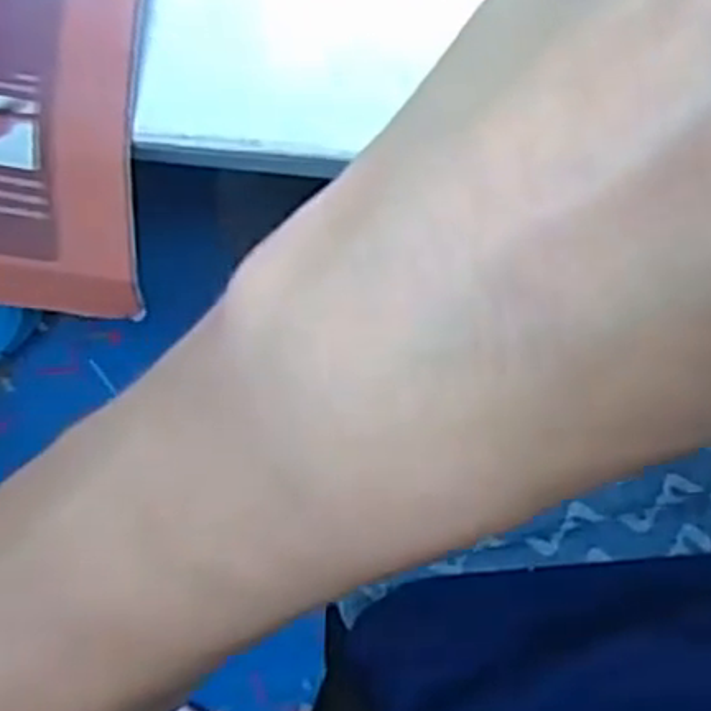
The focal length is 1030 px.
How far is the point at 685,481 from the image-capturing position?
38.3 centimetres

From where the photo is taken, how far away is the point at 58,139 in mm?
249

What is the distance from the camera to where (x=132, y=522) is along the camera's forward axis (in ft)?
0.543

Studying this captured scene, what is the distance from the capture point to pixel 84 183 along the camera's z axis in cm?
25.4

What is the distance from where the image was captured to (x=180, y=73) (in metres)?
0.239

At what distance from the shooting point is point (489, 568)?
0.415 meters
